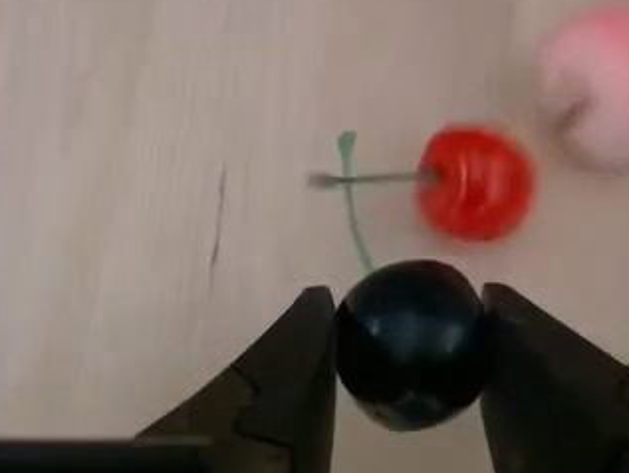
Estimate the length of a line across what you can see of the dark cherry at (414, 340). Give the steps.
Physical size ≈ 2.5 cm
Endpoints: (414, 261), (414, 430)
Apparent size = 430 - 261 = 169 px
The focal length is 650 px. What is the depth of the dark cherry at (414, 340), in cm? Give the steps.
Distance = focal length × physical size / apparent size = 650 × 2.5 / 169 = 9.6 cm
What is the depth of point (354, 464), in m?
0.138
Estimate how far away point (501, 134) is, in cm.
13.9
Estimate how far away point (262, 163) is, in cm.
15.7
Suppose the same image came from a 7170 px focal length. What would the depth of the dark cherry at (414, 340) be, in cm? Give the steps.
Distance = focal length × physical size / apparent size = 7170 × 2.5 / 169 = 106.1 cm
